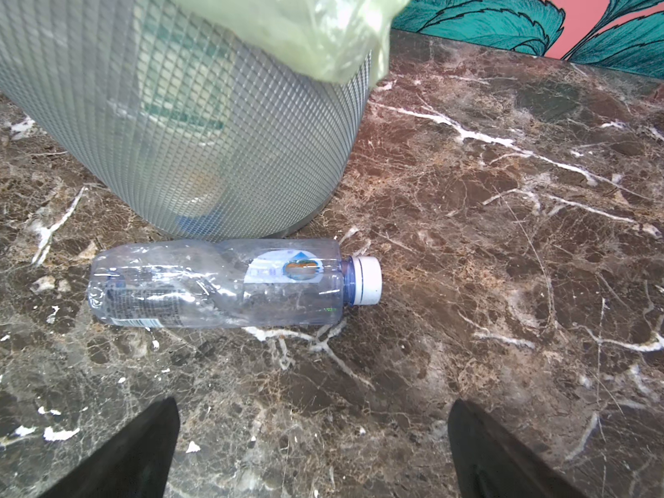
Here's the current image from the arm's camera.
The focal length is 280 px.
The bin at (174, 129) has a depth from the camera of 5 inches.
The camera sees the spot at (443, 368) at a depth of 8 inches.
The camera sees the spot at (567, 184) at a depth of 12 inches.
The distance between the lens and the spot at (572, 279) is 10 inches.
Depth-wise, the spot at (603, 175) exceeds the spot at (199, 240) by 5 inches.
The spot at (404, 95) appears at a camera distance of 13 inches.
